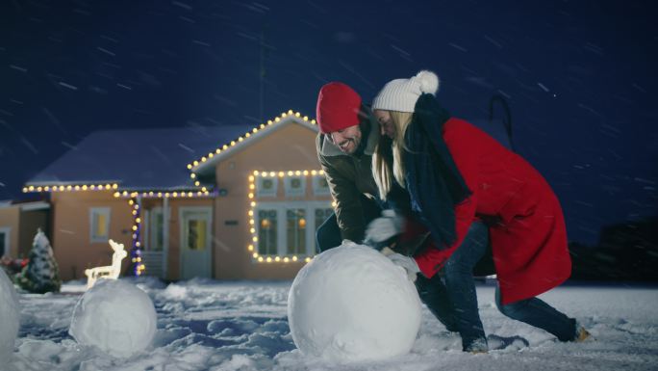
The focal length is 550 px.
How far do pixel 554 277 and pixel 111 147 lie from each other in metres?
20.6

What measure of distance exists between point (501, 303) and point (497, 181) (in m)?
0.80

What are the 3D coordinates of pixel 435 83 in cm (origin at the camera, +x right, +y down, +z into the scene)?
(67, -64, 347)

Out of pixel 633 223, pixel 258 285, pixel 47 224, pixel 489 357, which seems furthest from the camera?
pixel 47 224

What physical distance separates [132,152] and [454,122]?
63.6 feet

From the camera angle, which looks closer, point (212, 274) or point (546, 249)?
point (546, 249)

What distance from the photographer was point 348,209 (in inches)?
164

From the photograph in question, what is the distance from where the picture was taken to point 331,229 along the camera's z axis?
447 cm

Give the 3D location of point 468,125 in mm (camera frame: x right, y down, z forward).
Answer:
(854, -364, 3352)

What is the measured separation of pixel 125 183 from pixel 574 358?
16.9m

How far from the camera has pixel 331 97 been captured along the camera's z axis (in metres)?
3.61

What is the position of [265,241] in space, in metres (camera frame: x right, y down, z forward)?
(-1.96, 1.73, 17.05)

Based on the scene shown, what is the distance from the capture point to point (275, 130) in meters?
17.4

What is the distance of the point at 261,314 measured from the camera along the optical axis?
274 inches

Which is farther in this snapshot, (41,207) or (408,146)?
(41,207)

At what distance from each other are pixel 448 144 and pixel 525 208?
0.70 m

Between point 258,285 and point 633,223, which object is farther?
point 633,223

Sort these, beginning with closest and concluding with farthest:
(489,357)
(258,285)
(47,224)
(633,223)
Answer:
(489,357), (258,285), (633,223), (47,224)

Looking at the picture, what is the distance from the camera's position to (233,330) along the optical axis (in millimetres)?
5445

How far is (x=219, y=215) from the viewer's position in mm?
17250

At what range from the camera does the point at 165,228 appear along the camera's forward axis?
688 inches

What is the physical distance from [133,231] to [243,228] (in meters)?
4.08

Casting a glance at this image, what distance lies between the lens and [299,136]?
56.9 ft
